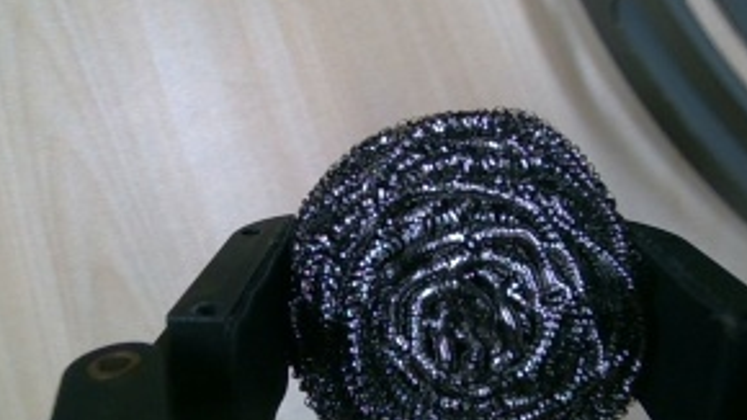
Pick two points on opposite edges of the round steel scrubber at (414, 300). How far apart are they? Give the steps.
True size ≈ 4.3 cm
Opposite edges: (292, 300), (634, 300)
Size in pixels = 634 - 292 = 342 px
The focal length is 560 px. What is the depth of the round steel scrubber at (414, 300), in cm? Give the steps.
Distance from the camera = focal length × true size / size in pixels = 560 × 4.3 / 342 = 7.0 cm
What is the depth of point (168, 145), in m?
0.173
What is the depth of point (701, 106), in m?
0.160
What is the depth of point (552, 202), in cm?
6.7
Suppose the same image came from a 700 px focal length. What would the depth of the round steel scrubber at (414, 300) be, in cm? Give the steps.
Distance from the camera = focal length × true size / size in pixels = 700 × 4.3 / 342 = 8.8 cm
